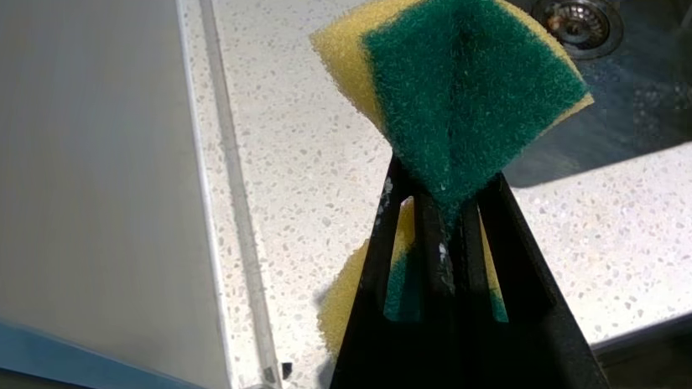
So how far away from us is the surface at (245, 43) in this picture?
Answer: 41.0cm
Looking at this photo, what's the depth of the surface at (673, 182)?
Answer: 32.3cm
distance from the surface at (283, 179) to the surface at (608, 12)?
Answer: 54.6cm
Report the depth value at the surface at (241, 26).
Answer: 41.8cm
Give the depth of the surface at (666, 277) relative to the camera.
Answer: 30.0cm
